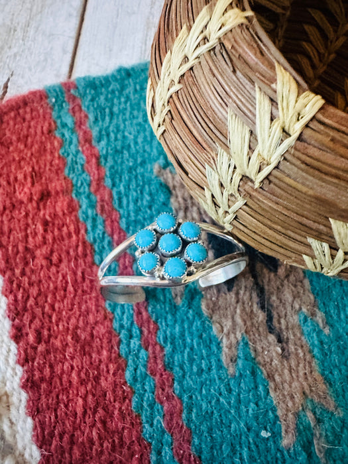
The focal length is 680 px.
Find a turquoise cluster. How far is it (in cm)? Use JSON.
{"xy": [170, 248], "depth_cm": 27.4}
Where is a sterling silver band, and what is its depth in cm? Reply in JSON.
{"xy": [200, 274], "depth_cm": 27.5}
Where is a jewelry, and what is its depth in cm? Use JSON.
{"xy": [171, 259], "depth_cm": 27.1}
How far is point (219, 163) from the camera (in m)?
0.228
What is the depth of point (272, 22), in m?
0.302
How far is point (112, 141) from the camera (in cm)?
31.9
